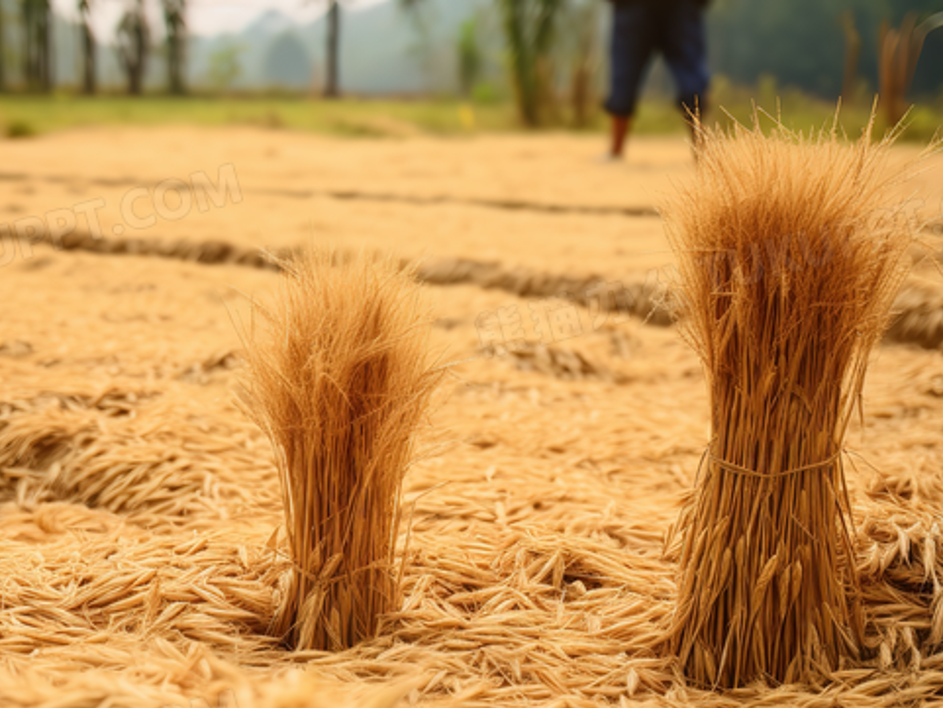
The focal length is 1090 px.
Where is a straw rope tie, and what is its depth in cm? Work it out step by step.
Pixel: (769, 475)
Edges: (702, 454), (838, 459)
Span in the image = √((838 − 702)² + (459 − 454)²) = 136 px
Physical span ≈ 18.9 cm
Depth = focal length × physical span / span in the image = 1090 × 18.9 / 136 = 151.5 cm
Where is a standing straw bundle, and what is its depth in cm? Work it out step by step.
Pixel: (779, 389)
Edges: (755, 679), (798, 134)
Span in the image = √((798 − 755)² + (679 − 134)²) = 547 px
Physical span ≈ 74.5 cm
Depth = focal length × physical span / span in the image = 1090 × 74.5 / 547 = 148.5 cm
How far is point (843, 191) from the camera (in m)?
1.406
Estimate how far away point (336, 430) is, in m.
1.554
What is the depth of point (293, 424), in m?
1.579
